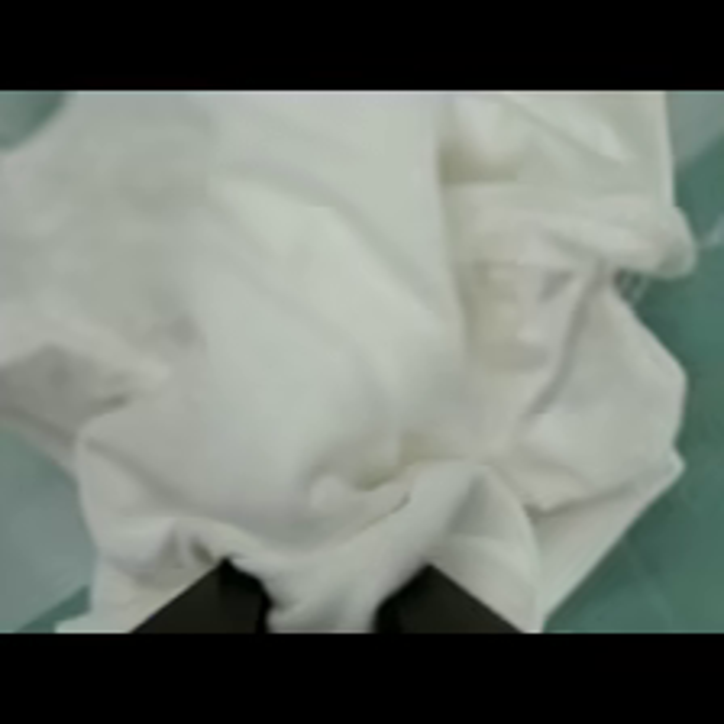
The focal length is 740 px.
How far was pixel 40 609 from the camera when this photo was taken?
333 millimetres

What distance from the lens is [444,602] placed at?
0.144 meters

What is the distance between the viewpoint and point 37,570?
327 millimetres

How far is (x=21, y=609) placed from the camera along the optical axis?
33.6cm
